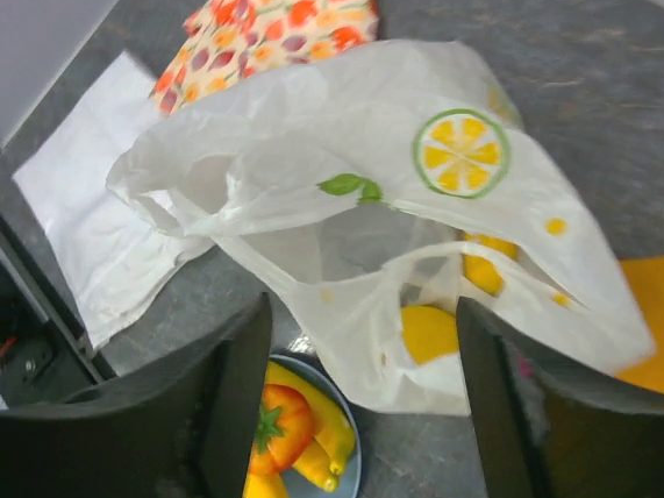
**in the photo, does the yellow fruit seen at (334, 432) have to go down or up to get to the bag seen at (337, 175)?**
up

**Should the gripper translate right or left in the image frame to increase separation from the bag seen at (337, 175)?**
right

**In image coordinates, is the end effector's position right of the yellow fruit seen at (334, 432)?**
yes

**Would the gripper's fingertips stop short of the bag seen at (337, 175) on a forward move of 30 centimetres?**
no

